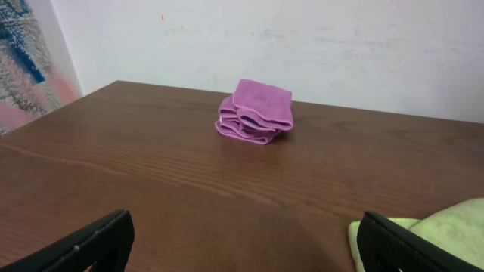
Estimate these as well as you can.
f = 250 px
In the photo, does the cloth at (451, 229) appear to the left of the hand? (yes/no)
no
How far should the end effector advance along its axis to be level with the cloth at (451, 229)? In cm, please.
12.3 cm or so.
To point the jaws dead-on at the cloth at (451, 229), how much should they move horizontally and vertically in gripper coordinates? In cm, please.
The gripper should go 22.6 cm right and 13.5 cm down.
